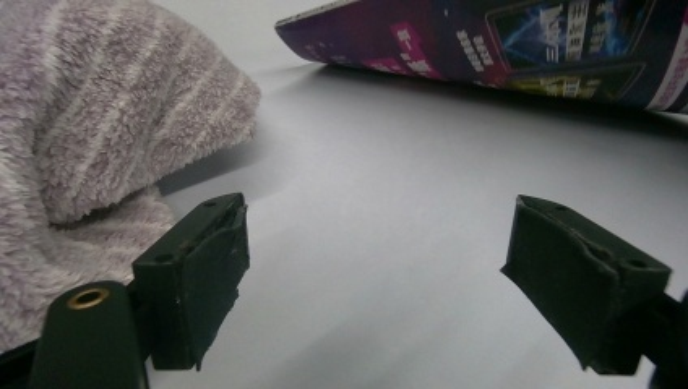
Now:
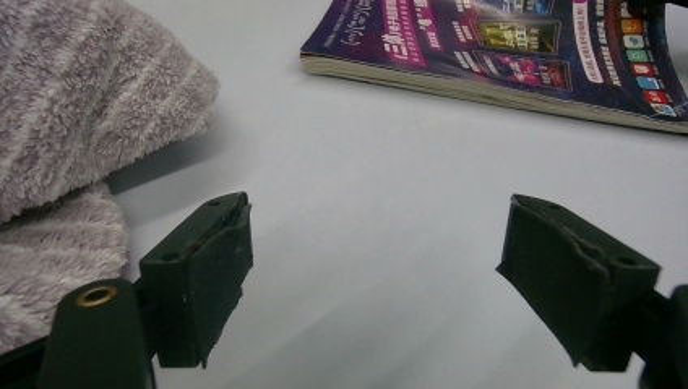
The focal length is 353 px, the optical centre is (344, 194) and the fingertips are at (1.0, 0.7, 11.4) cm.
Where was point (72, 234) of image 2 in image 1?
[132, 233]
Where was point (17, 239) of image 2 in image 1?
[85, 236]
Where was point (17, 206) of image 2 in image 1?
[88, 207]
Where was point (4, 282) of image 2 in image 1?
[83, 276]
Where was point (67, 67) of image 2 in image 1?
[135, 80]
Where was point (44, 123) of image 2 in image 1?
[115, 132]
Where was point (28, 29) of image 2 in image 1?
[105, 47]
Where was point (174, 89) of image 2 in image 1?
[224, 101]
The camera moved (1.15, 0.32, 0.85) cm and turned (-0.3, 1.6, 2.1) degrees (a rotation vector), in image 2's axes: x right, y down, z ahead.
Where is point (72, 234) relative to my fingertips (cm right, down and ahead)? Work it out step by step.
Match in image 1: (132, 233)
Lens distortion: small
Corrected for the turn = (132, 233) rotated by (0.3, -1.6, -2.1) degrees = (120, 240)
Shift in x = 120 − 72 = 48 px
Pixels from centre = 120 − 344 = -224 px
Depth = (focal length × move right − pixels from centre × move ahead) / shift = (353 × 1.15 − (-224) × 0.85) / 48 = (405.95 − (-190.4)) / 48 = 596.35 / 48 = 12.4 cm
Right of the camera = (x − centre x) × depth / focal length = (72 − 344) × 12.4 / 353 = -9.6 cm
Down from the camera = (y − centre y) × depth / focal length = (234 − 194) × 12.4 / 353 = 1.4 cm
From the fingertips = (right, down, depth) − fingertips = (-9.6, 1.4, 12.4) − (1.0, 0.7, 11.4) = (-10.6, 0.7, 1.0) cm
Between the fingers? no
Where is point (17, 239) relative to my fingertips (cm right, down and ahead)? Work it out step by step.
Match in image 1: (85, 236)
Lens distortion: small
Corrected for the turn = (85, 236) rotated by (0.3, -1.6, -2.1) degrees = (71, 245)
Shift in x = 71 − 17 = 54 px
Pixels from centre = 71 − 344 = -273 px
Depth = (focal length × move right − pixels from centre × move ahead) / shift = (353 × 1.15 − (-273) × 0.85) / 54 = (405.95 − (-232.05)) / 54 = 638 / 54 = 11.8 cm
Right of the camera = (x − centre x) × depth / focal length = (17 − 344) × 11.8 / 353 = -10.9 cm
Down from the camera = (y − centre y) × depth / focal length = (239 − 194) × 11.8 / 353 = 1.5 cm
From the fingertips = (right, down, depth) − fingertips = (-10.9, 1.5, 11.8) − (1.0, 0.7, 11.4) = (-11.9, 0.8, 0.4) cm
Between the fingers? no
